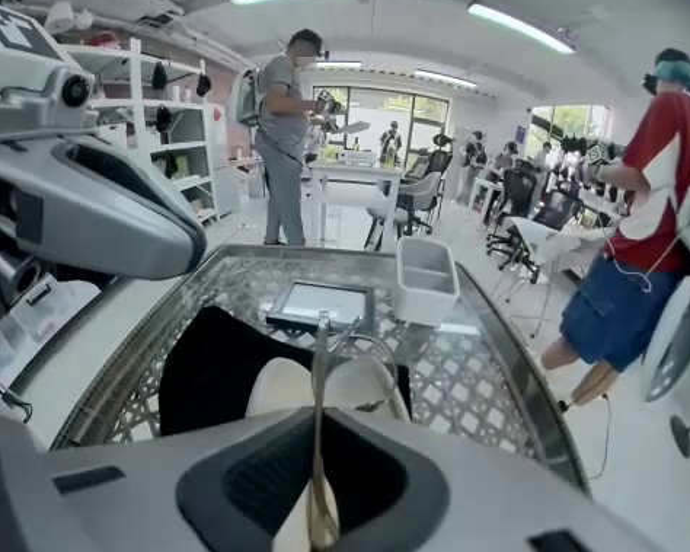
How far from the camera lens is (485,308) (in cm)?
39.2

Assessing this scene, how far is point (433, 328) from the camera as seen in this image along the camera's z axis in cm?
34.0

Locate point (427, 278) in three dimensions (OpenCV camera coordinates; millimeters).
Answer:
(134, 3, 351)

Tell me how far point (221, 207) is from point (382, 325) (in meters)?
3.123

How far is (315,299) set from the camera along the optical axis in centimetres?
34.5

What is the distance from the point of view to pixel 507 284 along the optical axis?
74.98 inches

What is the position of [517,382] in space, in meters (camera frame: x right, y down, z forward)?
(0.253, 0.144, 0.253)

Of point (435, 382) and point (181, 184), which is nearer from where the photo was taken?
point (435, 382)

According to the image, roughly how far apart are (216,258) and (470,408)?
557 mm

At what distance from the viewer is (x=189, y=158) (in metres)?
2.116

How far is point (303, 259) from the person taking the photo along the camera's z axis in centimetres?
48.1

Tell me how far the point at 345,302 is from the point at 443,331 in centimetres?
16.6

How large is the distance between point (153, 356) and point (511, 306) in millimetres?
2145

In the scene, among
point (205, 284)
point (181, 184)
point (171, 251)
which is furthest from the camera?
point (181, 184)

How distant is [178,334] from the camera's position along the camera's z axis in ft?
0.904

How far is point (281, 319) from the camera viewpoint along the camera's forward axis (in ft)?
0.974

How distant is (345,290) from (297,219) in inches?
55.83

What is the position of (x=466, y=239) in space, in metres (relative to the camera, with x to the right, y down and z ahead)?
(1.643, -0.511, 2.819)

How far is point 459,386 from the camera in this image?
0.830 ft

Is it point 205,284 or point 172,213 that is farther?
point 205,284

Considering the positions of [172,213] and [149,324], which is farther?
[149,324]

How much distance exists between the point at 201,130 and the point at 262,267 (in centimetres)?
281.2

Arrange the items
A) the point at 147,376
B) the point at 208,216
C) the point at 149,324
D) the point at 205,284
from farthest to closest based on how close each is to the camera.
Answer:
the point at 208,216
the point at 205,284
the point at 149,324
the point at 147,376
